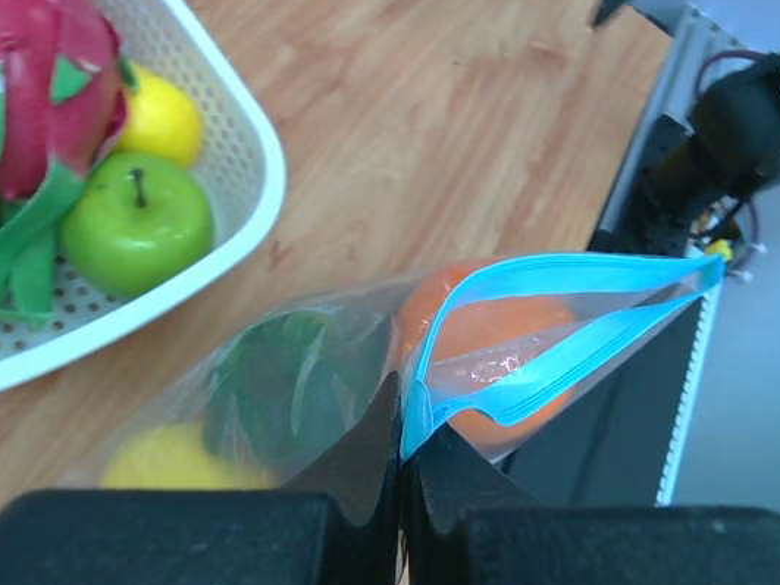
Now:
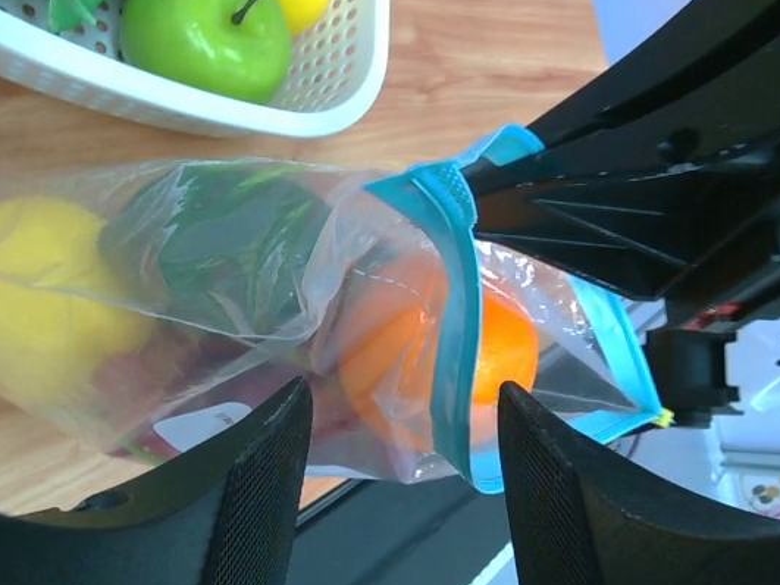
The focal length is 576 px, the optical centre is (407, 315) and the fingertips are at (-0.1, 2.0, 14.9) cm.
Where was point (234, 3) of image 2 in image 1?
[130, 193]
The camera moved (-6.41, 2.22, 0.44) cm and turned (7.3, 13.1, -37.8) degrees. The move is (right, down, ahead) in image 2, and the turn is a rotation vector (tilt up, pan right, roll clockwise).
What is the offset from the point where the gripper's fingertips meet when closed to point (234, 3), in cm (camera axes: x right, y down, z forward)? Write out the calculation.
In image 1: (130, 193)
Lens distortion: small
Without the rotation = (130, 193) rotated by (-7.3, -13.1, 37.8) degrees = (100, 54)
Parallax in x = 100 - 234 = -134 px
Pixels from centre = 100 - 407 = -307 px
Depth = (focal length * move right - pixels from centre * move ahead) / parallax = (576 * (-6.41) - (-307) * 0.44) / (-134) = (-3692.16 - (-135.08)) / (-134) = -3557.08 / (-134) = 26.5 cm
Right of the camera ≈ -8.1 cm
Down from the camera ≈ -14.5 cm
From the fingertips = (right, down, depth) - fingertips = (-8.1, -14.5, 26.5) - (-0.1, 2.0, 14.9) = (-8.0, -16.5, 11.6) cm
If I closed now, would that point be between the fingertips? no
